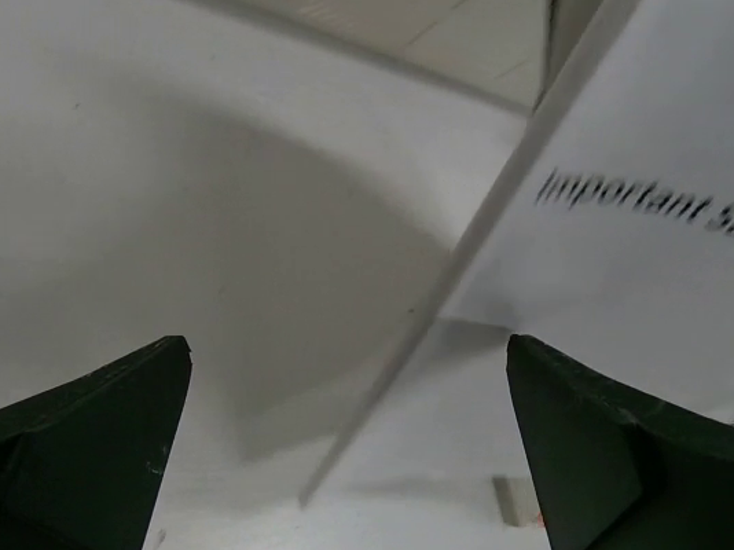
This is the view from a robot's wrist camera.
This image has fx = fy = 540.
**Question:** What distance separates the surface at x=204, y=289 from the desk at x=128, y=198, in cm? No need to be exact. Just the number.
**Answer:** 5

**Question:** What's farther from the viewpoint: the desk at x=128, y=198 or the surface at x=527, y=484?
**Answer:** surface at x=527, y=484

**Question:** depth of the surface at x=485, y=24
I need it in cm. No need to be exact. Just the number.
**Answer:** 30

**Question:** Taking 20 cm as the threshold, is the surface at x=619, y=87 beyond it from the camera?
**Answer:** No.

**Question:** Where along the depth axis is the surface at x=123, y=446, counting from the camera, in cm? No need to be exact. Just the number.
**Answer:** 11

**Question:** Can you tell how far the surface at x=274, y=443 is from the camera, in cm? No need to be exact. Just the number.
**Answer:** 24

